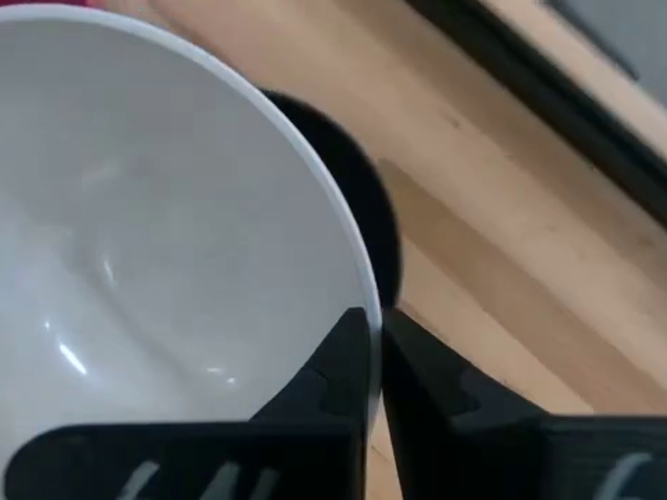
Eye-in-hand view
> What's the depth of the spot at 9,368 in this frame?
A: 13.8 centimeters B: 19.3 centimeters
A
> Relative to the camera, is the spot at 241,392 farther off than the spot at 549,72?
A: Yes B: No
B
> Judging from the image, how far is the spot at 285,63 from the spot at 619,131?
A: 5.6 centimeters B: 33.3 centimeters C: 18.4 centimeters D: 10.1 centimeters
C
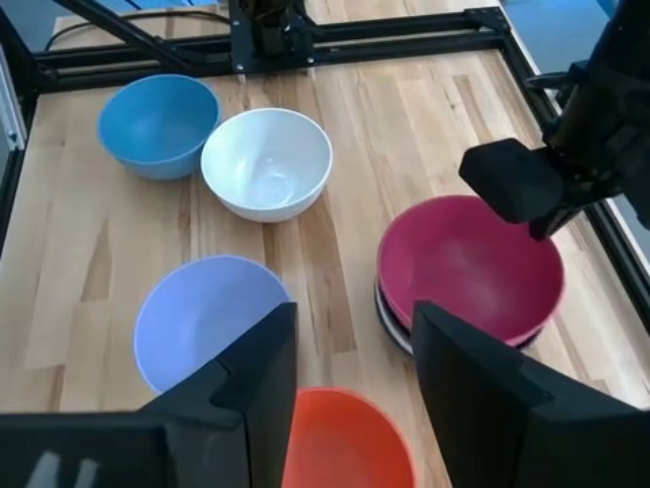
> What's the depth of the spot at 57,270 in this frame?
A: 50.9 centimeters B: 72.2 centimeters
A
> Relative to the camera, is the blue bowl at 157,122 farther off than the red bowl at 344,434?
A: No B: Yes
B
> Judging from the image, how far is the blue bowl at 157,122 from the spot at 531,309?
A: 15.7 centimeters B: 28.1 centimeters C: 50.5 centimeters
C
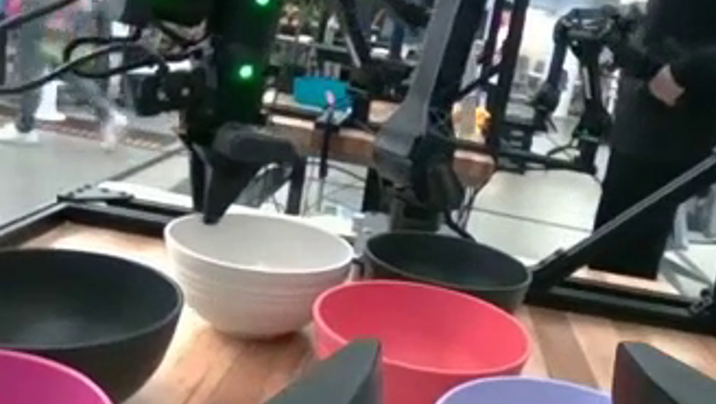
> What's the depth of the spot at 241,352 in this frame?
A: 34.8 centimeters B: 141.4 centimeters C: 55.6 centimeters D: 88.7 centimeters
C
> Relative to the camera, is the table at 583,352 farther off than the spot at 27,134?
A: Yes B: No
B
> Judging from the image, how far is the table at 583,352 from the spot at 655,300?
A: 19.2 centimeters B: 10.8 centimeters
A
